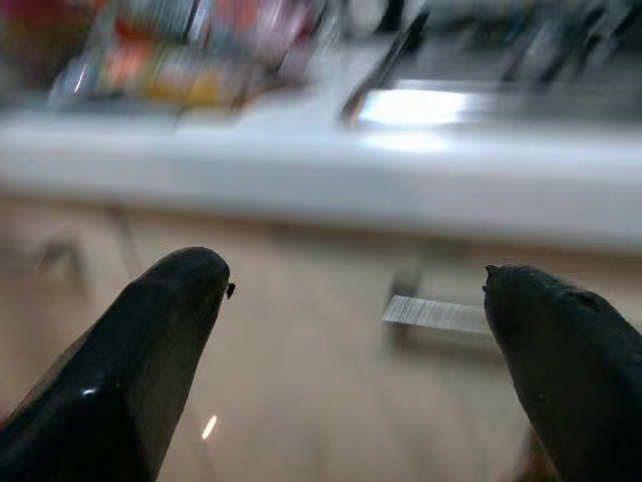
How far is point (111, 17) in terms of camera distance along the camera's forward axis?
26.1 centimetres

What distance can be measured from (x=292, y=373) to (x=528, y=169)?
22.5cm

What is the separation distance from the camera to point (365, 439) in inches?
13.30

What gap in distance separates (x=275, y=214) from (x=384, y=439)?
0.713 feet

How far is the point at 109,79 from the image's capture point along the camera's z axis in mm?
254

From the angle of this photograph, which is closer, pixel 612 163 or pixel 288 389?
pixel 612 163

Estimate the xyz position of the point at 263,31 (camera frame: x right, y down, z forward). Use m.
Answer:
(-0.038, -0.130, 0.259)

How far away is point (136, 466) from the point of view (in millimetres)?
63

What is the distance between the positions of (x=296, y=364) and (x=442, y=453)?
137 millimetres

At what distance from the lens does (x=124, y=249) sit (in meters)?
0.29

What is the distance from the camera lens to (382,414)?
312 mm

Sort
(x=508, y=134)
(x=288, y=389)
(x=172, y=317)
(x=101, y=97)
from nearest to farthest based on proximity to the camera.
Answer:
(x=172, y=317)
(x=508, y=134)
(x=101, y=97)
(x=288, y=389)

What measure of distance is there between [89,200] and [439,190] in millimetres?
231

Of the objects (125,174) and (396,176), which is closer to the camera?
(396,176)

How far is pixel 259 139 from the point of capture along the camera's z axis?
21.1 centimetres

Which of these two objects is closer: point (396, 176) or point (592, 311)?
point (592, 311)

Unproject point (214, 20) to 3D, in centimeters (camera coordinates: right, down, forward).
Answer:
(-7.0, -13.9, 26.2)

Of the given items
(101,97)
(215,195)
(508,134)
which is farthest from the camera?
(101,97)

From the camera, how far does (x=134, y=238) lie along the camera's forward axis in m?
0.29

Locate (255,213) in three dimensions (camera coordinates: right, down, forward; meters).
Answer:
(-0.040, -0.013, 0.240)

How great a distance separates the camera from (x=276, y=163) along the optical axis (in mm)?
210

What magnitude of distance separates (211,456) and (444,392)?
0.29 meters

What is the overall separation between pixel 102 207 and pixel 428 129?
22.2cm
